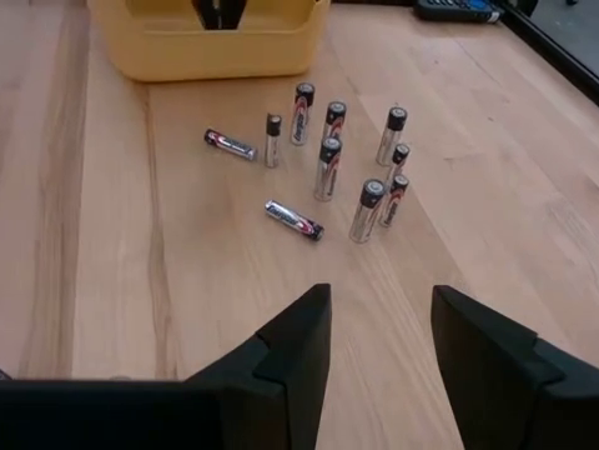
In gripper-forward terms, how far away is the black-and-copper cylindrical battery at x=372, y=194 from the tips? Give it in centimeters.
approximately 14.1 cm
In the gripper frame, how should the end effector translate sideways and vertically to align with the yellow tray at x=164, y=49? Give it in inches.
left by 6.2 in, up by 3.0 in
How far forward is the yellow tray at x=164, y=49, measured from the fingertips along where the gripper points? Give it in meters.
approximately 0.255 m
